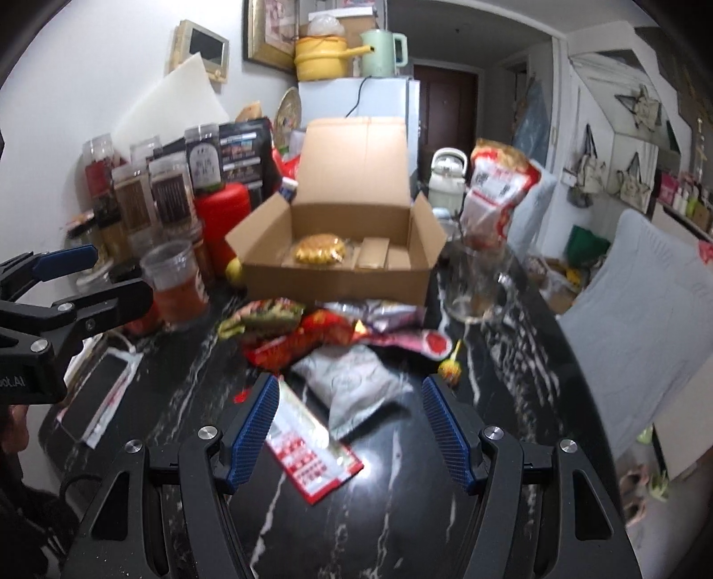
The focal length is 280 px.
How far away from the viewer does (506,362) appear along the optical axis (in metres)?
0.301

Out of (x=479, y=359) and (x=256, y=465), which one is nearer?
(x=256, y=465)

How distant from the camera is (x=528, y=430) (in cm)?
22.2

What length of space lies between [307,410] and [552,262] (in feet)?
7.737

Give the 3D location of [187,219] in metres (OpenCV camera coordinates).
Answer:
(-0.243, -0.126, 0.342)

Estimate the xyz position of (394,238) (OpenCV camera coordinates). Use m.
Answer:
(0.086, -0.130, 0.530)

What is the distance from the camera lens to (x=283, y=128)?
0.687 metres

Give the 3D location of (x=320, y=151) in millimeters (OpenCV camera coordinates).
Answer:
(-66, -328, 524)

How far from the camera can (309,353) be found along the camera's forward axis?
300 mm

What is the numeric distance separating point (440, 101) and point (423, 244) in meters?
3.871

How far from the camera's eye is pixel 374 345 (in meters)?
0.329

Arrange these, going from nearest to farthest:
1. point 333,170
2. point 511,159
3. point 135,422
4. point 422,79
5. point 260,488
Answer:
point 260,488 → point 135,422 → point 511,159 → point 333,170 → point 422,79

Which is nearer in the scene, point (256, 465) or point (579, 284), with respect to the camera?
point (256, 465)

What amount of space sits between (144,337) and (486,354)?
1.601 feet

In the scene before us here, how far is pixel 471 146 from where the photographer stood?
3.154m

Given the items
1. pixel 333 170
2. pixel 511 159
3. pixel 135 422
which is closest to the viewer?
pixel 135 422

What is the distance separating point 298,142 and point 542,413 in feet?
2.562

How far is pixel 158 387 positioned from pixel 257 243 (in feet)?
0.785

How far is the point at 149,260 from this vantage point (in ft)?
1.019

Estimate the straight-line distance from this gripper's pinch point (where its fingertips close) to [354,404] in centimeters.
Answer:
11.2

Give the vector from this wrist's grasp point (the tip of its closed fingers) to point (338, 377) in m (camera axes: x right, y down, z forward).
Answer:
(-0.012, 0.030, 0.116)

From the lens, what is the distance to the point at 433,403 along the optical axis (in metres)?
0.102

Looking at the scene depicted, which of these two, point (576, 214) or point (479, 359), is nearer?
point (479, 359)

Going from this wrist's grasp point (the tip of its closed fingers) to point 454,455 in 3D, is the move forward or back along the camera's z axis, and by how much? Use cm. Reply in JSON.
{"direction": "back", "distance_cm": 5.3}

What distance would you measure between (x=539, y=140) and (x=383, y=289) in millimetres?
2158

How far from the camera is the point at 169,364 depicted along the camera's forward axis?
297mm

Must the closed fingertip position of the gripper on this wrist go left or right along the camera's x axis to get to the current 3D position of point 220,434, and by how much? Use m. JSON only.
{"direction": "left", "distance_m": 0.044}
